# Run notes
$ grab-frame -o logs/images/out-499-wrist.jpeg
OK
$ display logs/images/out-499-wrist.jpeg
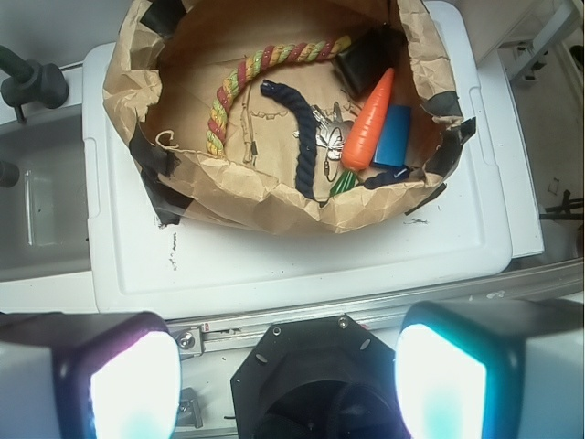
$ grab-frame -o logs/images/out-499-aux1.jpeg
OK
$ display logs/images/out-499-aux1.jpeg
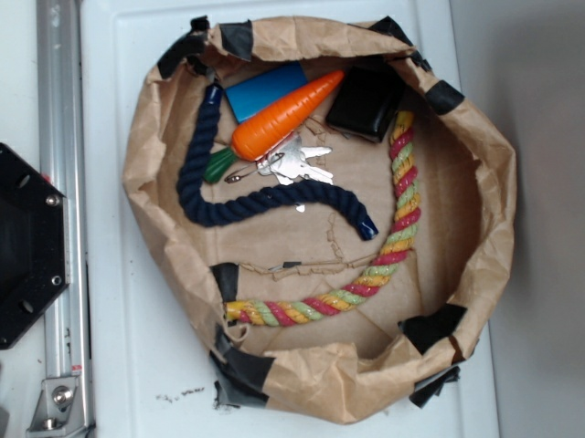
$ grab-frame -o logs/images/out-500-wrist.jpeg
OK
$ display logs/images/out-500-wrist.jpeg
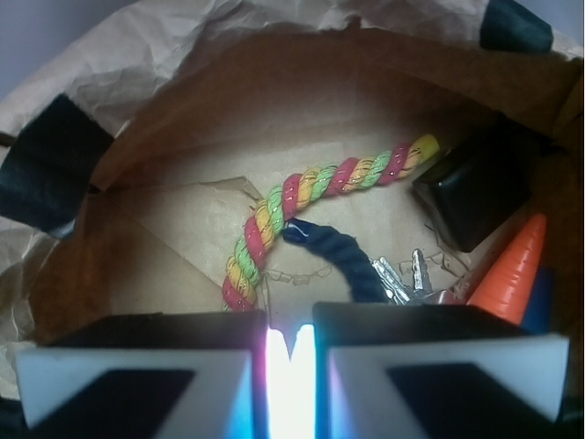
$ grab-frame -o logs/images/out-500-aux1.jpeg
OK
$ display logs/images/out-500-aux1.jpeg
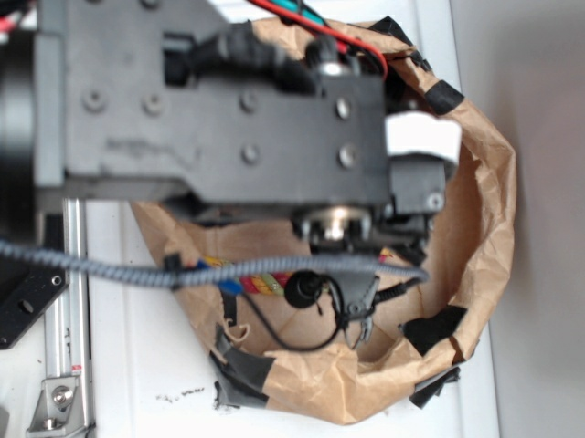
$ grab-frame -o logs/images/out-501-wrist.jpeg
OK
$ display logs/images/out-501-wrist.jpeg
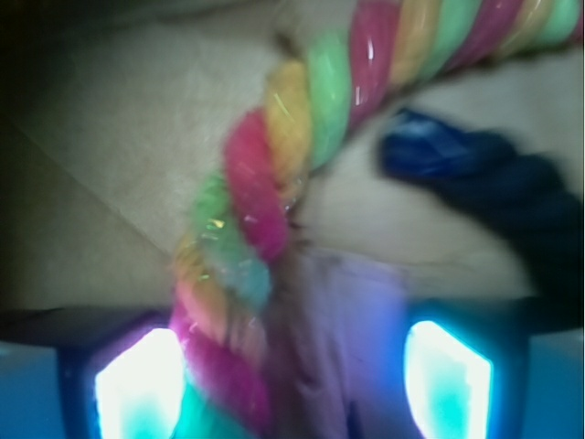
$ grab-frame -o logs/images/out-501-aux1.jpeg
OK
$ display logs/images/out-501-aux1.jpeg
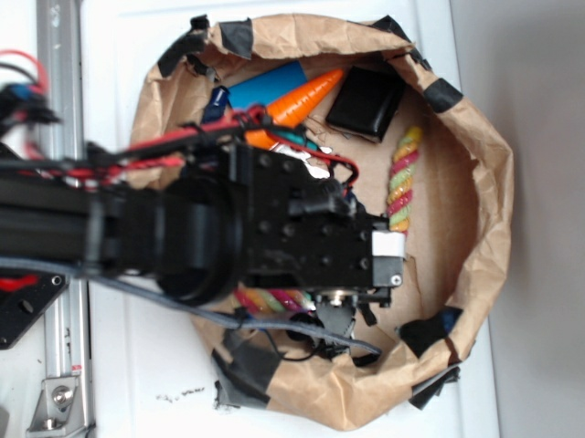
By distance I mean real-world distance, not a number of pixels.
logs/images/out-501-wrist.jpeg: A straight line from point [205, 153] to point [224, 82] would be 1.9 cm long.
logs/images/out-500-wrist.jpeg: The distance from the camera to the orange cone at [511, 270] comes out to 13.4 cm.
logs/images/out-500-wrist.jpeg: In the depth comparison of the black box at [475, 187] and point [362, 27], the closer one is point [362, 27].
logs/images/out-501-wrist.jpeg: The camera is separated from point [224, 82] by 7.7 cm.
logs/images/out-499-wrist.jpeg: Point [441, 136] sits 20.0 cm from the camera.
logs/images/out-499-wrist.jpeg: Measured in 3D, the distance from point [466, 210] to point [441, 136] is 12.7 cm.
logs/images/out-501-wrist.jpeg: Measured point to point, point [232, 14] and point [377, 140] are 4.9 cm apart.
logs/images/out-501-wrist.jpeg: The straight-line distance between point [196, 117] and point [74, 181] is 3.8 cm.
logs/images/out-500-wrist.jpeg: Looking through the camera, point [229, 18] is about 9.5 cm away.
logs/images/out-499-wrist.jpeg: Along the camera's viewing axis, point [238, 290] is 29.7 cm out.
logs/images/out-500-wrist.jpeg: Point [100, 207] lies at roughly 17.6 cm from the camera.
